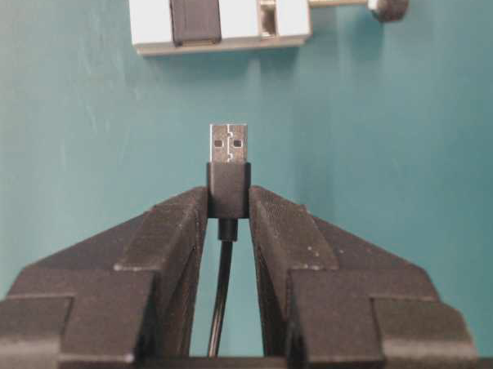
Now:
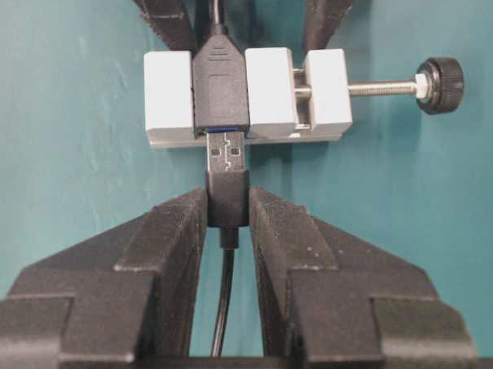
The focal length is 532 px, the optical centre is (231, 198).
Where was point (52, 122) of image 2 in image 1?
[51, 31]
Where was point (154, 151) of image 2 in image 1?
[140, 58]
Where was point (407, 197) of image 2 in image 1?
[364, 101]
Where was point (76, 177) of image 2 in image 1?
[73, 80]
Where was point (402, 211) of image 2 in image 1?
[359, 113]
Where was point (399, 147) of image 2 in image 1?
[357, 56]
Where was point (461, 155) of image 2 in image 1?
[412, 63]
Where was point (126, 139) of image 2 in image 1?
[115, 47]
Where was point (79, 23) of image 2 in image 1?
out of view
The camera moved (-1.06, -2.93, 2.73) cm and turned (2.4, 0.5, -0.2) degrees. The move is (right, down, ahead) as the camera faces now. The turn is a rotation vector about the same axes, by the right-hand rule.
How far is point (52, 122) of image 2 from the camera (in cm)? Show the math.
Match in image 1: (51, 31)
Lens distortion: small
Corrected for the turn = (51, 31) rotated by (-2.4, -0.5, 0.2) degrees = (49, 54)
Disparity in y = 54 - 122 = -68 px
Pixels from centre = 54 - 198 = -144 px
Depth = (focal length * move down - pixels from centre * move ahead) / disparity = (532 * (-2.93) - (-144) * 2.73) / (-68) = (-1558.76 - (-393.12)) / (-68) = -1165.64 / (-68) = 17.1 cm
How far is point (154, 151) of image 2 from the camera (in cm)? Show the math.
Match in image 1: (140, 58)
Lens distortion: small
Corrected for the turn = (140, 58) rotated by (-2.4, -0.5, 0.2) degrees = (137, 81)
Disparity in y = 81 - 151 = -70 px
Pixels from centre = 81 - 198 = -117 px
Depth = (focal length * move down - pixels from centre * move ahead) / disparity = (532 * (-2.93) - (-117) * 2.73) / (-70) = (-1558.76 - (-319.41)) / (-70) = -1239.35 / (-70) = 17.7 cm
